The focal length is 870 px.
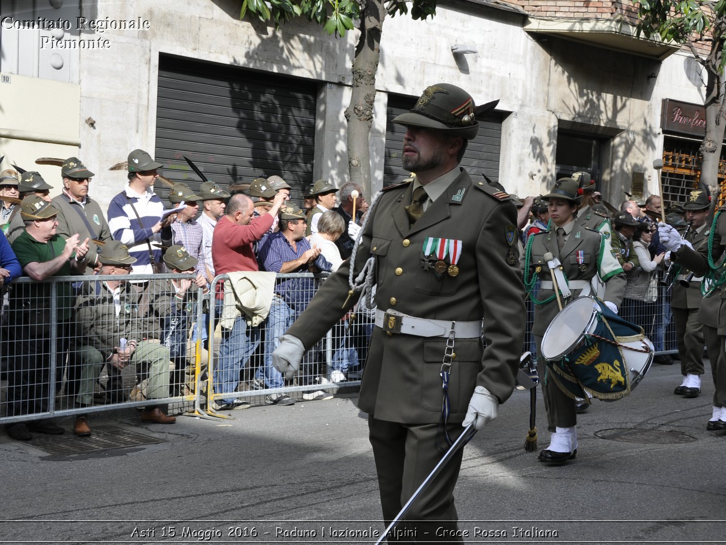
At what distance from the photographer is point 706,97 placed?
18243mm

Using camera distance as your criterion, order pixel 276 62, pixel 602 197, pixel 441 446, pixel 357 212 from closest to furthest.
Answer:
pixel 441 446
pixel 357 212
pixel 276 62
pixel 602 197

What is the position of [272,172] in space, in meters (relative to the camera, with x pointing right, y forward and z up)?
(-1.50, 14.46, 1.67)

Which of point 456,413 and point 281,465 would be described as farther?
point 281,465

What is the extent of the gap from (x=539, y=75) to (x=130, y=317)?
42.0 feet

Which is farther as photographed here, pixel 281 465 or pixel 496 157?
pixel 496 157

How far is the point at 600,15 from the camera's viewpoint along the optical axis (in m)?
18.0

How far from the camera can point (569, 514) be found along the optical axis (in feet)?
18.3

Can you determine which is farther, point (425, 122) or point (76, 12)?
point (76, 12)

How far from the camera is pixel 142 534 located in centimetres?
494

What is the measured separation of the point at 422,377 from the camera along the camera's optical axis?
3.81 metres

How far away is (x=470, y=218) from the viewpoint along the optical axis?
3.85 meters

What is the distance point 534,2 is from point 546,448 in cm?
1299

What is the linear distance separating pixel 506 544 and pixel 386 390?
5.69 ft

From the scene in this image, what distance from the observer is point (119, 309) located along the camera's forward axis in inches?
295

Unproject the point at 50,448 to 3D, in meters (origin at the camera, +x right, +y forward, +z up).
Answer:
(-2.49, 6.88, -1.40)

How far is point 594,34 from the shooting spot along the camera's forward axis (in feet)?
59.1

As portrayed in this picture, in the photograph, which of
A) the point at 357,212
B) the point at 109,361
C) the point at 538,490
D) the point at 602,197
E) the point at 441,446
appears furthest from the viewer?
the point at 602,197

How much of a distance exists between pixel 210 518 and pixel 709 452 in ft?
14.2

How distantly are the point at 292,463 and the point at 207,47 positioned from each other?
8297mm

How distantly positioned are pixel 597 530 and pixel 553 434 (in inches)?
66.5

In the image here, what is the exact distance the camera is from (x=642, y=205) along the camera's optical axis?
1546 centimetres

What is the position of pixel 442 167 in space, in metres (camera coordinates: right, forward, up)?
(0.37, 3.98, 0.48)
